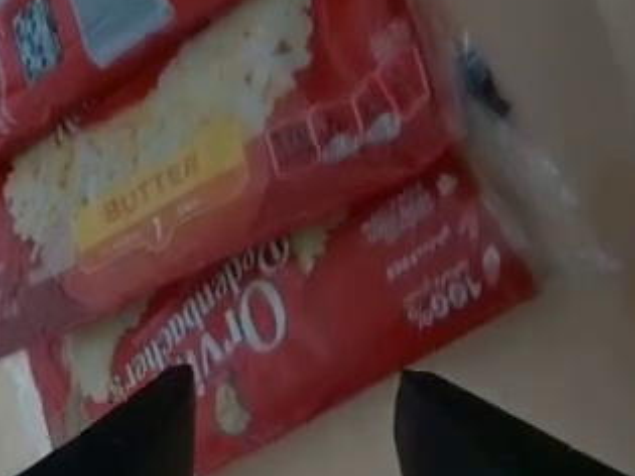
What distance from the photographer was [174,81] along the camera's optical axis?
0.562 feet

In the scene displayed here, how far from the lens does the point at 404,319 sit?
0.145 metres

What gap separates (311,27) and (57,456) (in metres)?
0.116

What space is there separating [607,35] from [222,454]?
13.2 centimetres

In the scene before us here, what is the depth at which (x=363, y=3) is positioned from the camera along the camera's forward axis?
5.82 inches

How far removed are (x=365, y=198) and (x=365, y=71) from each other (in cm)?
2.7

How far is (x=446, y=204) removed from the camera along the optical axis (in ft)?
0.467

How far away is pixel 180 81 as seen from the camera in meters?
0.170

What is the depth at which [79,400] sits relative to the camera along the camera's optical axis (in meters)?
0.190

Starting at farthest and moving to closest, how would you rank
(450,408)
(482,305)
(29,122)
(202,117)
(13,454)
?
(13,454) > (29,122) > (202,117) > (482,305) > (450,408)

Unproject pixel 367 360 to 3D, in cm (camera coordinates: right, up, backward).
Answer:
(1.1, -2.8, -14.9)

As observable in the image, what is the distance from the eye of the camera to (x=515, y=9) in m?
0.158

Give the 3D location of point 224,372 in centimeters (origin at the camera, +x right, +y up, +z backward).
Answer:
(-2.4, -3.4, -16.5)

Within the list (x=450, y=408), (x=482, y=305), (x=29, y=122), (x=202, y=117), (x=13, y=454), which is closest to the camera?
(x=450, y=408)

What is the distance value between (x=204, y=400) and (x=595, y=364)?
0.307ft

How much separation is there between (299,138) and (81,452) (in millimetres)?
98

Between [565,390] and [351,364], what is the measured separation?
0.049m

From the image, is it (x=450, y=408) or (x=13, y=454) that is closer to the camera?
(x=450, y=408)

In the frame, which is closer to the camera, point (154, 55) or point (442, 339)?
point (442, 339)

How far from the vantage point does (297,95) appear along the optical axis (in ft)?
0.503

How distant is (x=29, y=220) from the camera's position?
0.193 meters

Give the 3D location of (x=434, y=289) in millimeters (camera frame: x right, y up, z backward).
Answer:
(24, -11, -142)
